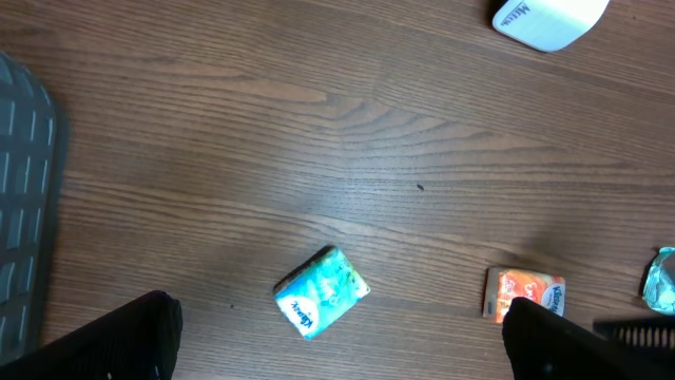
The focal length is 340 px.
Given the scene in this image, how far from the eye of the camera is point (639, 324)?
0.301m

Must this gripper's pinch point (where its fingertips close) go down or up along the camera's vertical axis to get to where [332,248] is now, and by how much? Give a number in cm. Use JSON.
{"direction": "down", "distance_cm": 2.3}

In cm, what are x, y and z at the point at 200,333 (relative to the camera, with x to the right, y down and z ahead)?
(-12.9, 13.2, 31.8)

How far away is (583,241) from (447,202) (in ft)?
0.573

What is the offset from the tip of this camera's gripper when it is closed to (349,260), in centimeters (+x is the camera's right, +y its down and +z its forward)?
(1.2, 3.5, 24.7)

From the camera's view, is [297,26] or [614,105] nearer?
[297,26]

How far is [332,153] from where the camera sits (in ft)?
1.123

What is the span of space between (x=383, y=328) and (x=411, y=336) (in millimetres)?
32

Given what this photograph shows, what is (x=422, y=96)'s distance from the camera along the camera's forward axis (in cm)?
36.0

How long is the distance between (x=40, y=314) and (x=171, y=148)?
7.07 inches

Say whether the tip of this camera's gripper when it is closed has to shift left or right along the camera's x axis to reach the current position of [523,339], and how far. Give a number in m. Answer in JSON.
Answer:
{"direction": "right", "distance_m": 0.048}

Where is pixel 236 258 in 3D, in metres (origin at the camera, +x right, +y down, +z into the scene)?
(-0.097, 0.063, 0.325)

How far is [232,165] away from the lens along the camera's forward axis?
32.6cm

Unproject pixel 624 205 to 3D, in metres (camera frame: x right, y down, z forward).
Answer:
(0.338, 0.017, 0.400)

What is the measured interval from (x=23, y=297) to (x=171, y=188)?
13.2 centimetres

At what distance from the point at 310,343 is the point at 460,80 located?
0.313 m

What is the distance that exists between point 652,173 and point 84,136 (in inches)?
24.23

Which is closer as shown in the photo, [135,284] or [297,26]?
[135,284]

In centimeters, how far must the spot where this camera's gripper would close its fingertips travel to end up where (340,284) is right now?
22.2

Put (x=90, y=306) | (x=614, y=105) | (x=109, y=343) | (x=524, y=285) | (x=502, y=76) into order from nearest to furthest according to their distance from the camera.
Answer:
(x=109, y=343)
(x=90, y=306)
(x=524, y=285)
(x=502, y=76)
(x=614, y=105)

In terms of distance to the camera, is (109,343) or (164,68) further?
(164,68)

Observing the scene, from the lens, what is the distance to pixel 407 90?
358 millimetres

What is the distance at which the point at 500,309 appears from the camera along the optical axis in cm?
34.6

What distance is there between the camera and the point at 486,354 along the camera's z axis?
1.199 ft

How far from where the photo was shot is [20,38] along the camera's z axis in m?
0.299

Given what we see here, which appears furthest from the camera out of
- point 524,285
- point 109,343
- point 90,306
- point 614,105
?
point 614,105

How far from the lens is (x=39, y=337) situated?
295 millimetres
